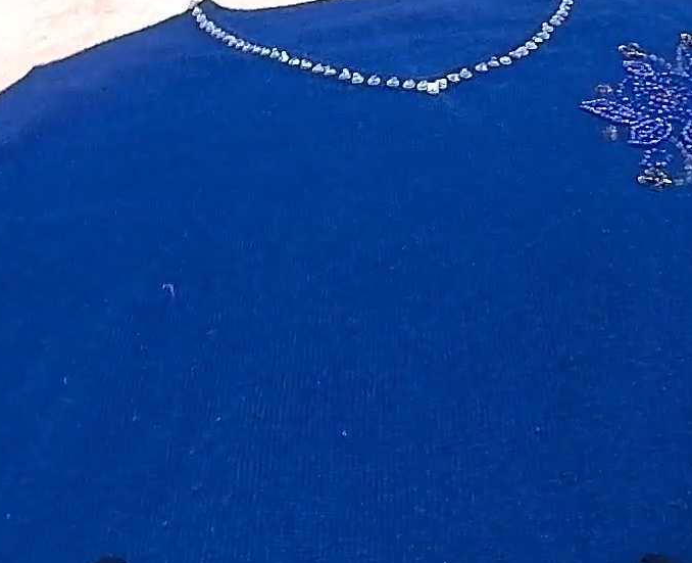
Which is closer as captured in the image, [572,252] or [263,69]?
[572,252]

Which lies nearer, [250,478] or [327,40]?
[250,478]

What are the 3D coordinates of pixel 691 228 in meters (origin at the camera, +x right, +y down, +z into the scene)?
(0.097, -0.017, 0.201)

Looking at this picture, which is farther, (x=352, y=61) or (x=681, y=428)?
(x=352, y=61)

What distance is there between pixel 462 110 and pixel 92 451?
164 millimetres

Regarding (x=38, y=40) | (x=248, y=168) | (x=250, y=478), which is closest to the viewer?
(x=250, y=478)

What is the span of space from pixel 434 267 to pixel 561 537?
0.083 metres

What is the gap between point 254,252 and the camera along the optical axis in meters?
0.220

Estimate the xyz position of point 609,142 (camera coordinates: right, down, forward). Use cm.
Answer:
(8.5, -4.7, 23.6)

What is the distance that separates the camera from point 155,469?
0.569 feet

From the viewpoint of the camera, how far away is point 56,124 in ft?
0.989

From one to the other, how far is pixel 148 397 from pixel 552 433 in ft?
0.327

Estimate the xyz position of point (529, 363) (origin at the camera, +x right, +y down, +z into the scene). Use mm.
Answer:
(43, 19, 176)

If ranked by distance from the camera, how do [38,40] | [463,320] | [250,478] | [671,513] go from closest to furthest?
[671,513] → [250,478] → [463,320] → [38,40]

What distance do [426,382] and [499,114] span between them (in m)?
0.118

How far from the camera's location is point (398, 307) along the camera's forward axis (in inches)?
7.63

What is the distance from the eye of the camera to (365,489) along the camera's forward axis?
0.525 ft

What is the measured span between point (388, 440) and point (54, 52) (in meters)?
0.307

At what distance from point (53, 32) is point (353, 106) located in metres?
0.228

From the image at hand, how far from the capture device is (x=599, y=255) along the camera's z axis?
19.8 centimetres

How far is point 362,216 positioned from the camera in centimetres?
22.3

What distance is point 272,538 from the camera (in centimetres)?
15.6

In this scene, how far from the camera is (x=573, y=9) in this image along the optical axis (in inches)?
12.15
